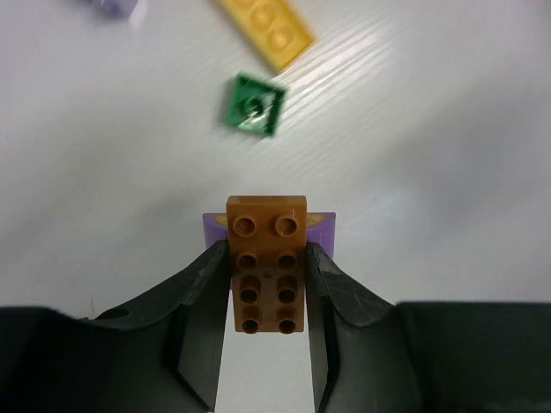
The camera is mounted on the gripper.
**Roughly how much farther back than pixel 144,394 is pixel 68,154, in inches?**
5.9 inches

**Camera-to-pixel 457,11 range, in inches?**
9.6 inches

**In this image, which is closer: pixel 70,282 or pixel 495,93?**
pixel 70,282

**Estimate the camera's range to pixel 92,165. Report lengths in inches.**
8.5 inches

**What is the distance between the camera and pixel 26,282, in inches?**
8.8 inches

